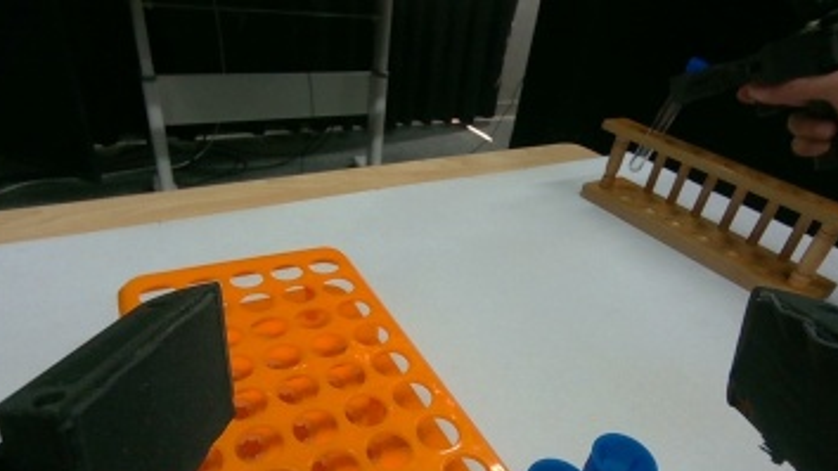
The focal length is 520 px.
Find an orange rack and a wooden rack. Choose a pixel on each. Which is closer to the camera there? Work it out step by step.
Orange rack: at (351, 450), depth ≈ 19.9 cm
Wooden rack: at (735, 254), depth ≈ 46.8 cm
Depths: 19.9 < 46.8
Closer to the camera: orange rack
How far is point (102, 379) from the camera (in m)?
0.060
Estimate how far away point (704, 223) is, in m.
0.513
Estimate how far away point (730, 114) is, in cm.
108.5
